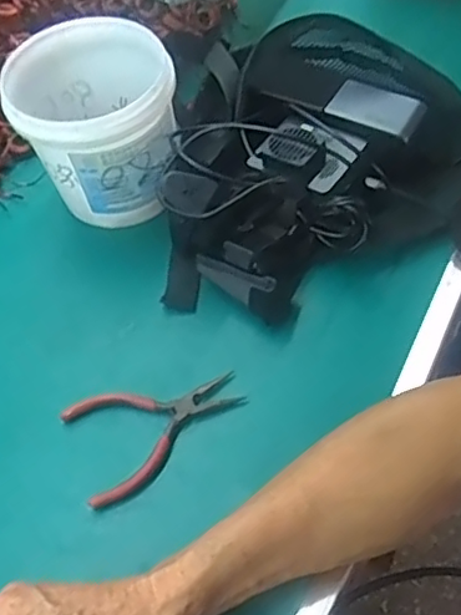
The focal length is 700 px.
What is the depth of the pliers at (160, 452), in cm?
49.6
